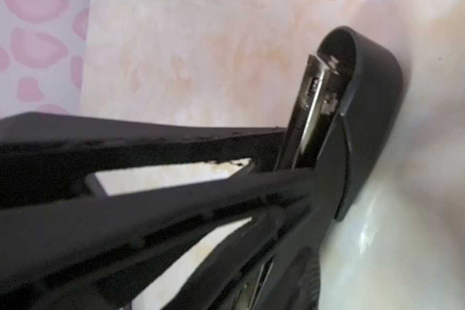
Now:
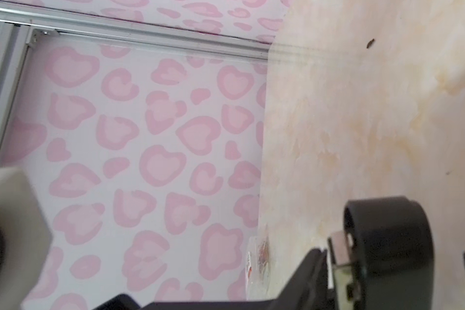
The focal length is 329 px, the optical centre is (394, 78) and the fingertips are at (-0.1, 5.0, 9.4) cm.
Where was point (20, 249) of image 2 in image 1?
out of view
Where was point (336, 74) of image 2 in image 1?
out of view
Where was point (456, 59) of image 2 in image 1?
out of view
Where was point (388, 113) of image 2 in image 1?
[260, 25]
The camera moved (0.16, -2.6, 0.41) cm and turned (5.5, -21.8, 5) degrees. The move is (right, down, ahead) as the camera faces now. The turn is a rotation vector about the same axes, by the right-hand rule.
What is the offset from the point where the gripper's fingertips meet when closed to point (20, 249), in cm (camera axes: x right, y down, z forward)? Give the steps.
Same point in image 1: out of view, so can't triangulate
Estimated depth: about 8.6 cm
Right of the camera: about -9.8 cm
Down from the camera: about 4.2 cm
From the fingertips = (right, down, depth) - fingertips = (-9.8, 4.2, 8.6) - (-0.1, 5.0, 9.4) = (-9.7, -0.8, -0.8) cm
Between the fingers? no
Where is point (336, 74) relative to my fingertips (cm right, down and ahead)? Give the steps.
Same point in image 1: out of view, so can't triangulate
Estimated depth: about 29.6 cm
Right of the camera = (x - centre x) * depth / focal length = (336 - 394) * 29.6 / 329 = -5.2 cm
Down from the camera = (y - centre y) * depth / focal length = (74 - 78) * 29.6 / 329 = -0.4 cm
From the fingertips = (right, down, depth) - fingertips = (-5.2, -0.4, 29.6) - (-0.1, 5.0, 9.4) = (-5.1, -5.4, 20.2) cm
Between the fingers? no
